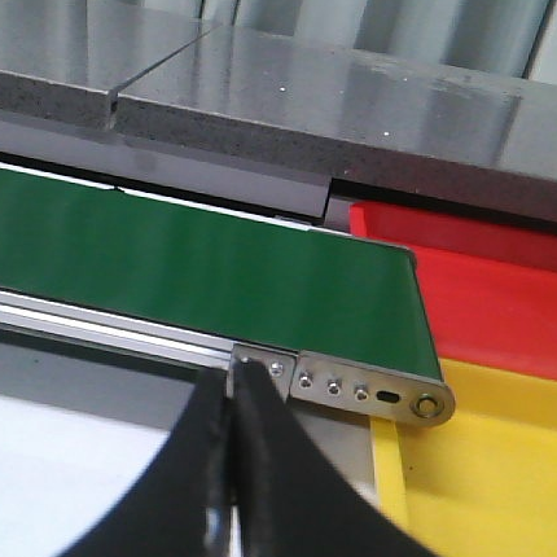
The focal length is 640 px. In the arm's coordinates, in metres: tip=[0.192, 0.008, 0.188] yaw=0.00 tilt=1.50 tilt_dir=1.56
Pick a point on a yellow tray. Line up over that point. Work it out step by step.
Yellow tray: pixel (522, 476)
Spot straight below the gripper: below the image
Error right in the image ~ 0.189 m
Error up in the image ~ 0.186 m
Image right, in the arm's axes = (cos(yaw), sin(yaw)) = (cos(0.00), sin(0.00)) = (1.000, 0.000)
Image up, in the arm's axes = (-sin(yaw), cos(yaw)) = (0.000, 1.000)
Move = error right * image right + error up * image up = 0.189 * (1.000, 0.000) + 0.186 * (0.000, 1.000) = (0.189, 0.186) m
Goal = tip + move = (0.192, 0.008) + (0.189, 0.186) = (0.381, 0.194) m
Length of the move = sqrt(0.189**2 + 0.186**2) = 0.265 m
Already lined up (within 0.02 m)? 0.265 >= 0.02, so no
